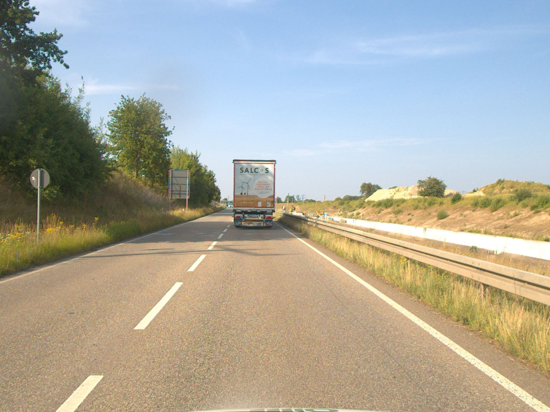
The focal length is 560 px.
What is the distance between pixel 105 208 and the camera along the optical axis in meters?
34.1

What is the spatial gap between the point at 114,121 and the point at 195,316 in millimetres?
64819

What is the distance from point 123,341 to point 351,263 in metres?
9.02

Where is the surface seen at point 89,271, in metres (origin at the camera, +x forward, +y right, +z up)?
(12.79, -4.30, -1.45)

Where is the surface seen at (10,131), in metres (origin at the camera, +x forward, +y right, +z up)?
(26.91, -12.98, 3.48)

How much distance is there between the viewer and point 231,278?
11.4m

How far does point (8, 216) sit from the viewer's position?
2126 cm

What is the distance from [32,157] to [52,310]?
66.3 feet

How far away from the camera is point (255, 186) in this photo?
32.9 metres

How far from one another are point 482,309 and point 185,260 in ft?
31.0

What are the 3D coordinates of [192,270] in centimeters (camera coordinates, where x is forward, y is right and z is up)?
(1277, -190, -142)

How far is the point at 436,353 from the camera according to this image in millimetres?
5889

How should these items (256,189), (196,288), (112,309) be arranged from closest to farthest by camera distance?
1. (112,309)
2. (196,288)
3. (256,189)

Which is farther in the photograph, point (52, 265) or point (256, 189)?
point (256, 189)

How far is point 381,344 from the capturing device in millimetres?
6245

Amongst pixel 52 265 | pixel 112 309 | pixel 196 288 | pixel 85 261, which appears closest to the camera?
pixel 112 309

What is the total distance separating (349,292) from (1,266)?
24.9 ft

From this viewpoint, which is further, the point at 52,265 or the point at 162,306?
the point at 52,265

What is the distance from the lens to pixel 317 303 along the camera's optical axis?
344 inches

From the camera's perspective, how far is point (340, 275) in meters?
12.0

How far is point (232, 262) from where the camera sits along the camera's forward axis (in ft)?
48.6

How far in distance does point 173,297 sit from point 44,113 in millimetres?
22974

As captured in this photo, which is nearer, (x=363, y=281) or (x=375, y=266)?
(x=363, y=281)
